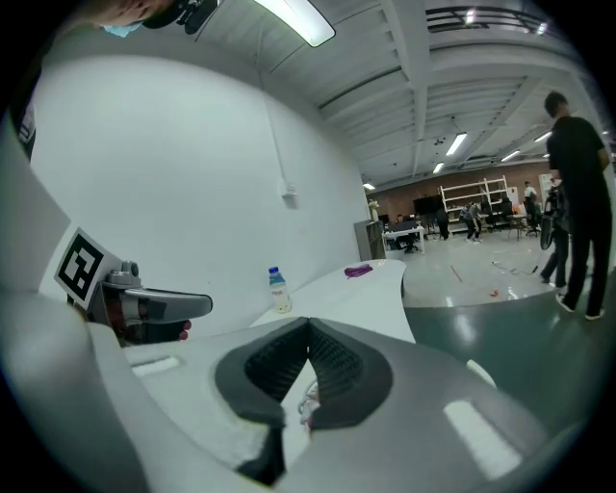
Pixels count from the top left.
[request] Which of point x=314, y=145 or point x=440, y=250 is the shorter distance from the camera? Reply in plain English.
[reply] That's point x=314, y=145.
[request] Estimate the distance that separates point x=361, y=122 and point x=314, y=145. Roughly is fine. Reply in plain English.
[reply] Best guess: 5 feet.
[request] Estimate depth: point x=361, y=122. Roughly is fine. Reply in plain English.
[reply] The depth is 6 feet.
